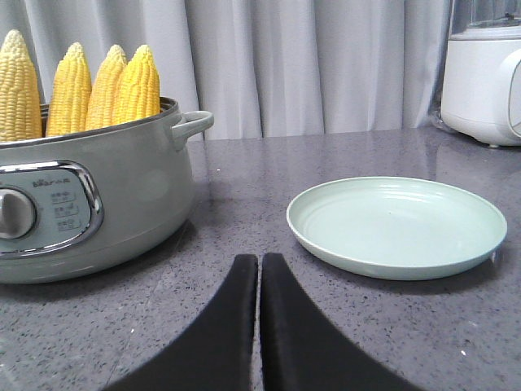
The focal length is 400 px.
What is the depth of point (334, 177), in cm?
58.2
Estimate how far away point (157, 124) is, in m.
0.370
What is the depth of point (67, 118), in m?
0.459
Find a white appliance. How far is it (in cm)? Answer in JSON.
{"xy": [482, 79], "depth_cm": 61.8}
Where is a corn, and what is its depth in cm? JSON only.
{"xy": [71, 89], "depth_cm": 47.2}
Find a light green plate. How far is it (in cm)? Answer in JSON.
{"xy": [380, 227], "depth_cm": 40.9}
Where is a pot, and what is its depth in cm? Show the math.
Location: (91, 199)
Endpoints: (87, 131), (124, 261)
Apparent size = √((124 - 87)² + (261 - 131)²) = 135 px
True size ≈ 12.0 cm
Distance = focal length · true size / apparent size = 400 · 12.0 / 135 = 35.6 cm
